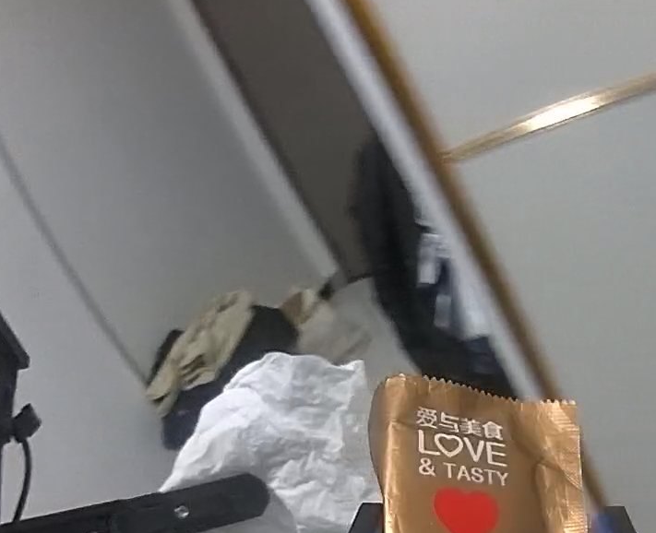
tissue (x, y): 279,443
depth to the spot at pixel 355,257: 2.95 metres
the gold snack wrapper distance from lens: 0.10 metres
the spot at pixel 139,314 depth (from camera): 1.81 metres
